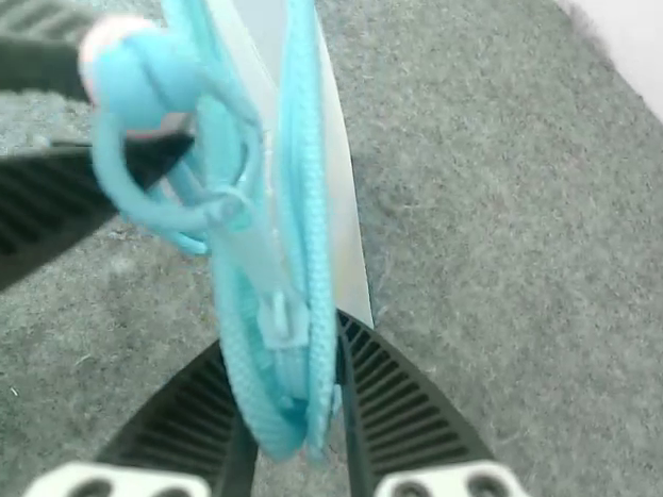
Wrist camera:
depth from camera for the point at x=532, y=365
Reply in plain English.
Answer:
Maybe 0.292 m.
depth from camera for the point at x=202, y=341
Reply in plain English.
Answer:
Maybe 0.260 m.
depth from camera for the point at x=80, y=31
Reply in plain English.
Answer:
Maybe 0.102 m.
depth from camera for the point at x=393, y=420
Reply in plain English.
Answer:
Maybe 0.091 m.
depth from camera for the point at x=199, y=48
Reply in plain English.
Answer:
Maybe 0.091 m.
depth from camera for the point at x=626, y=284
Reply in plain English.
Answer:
Maybe 0.319 m.
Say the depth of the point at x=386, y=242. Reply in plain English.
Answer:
It's roughly 0.293 m from the lens.
